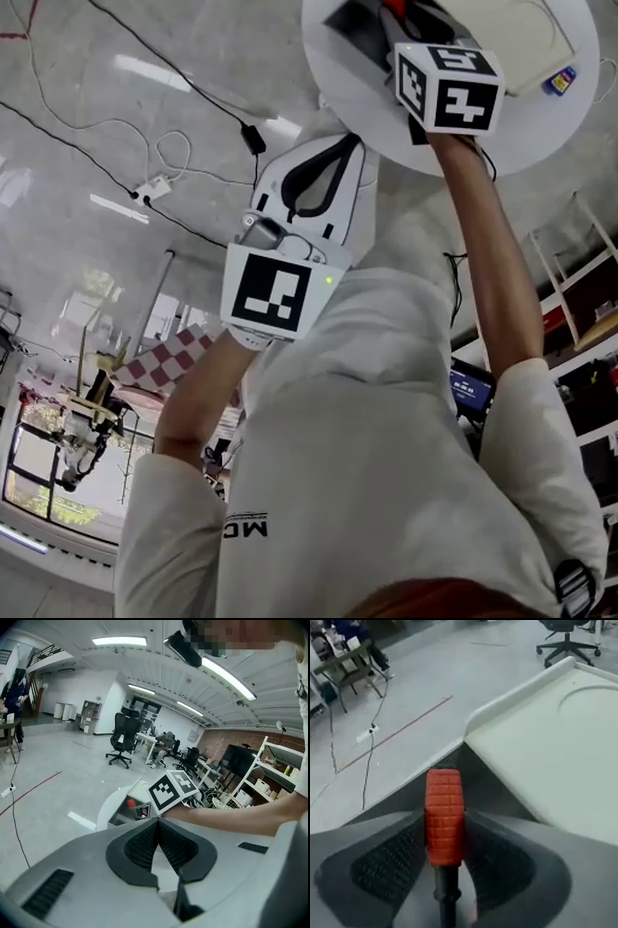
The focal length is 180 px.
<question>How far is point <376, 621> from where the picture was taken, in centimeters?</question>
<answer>323.6 cm.</answer>
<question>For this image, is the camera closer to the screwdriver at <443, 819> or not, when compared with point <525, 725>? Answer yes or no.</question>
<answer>Yes.</answer>
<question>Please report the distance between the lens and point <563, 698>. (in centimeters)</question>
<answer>12.9 cm.</answer>
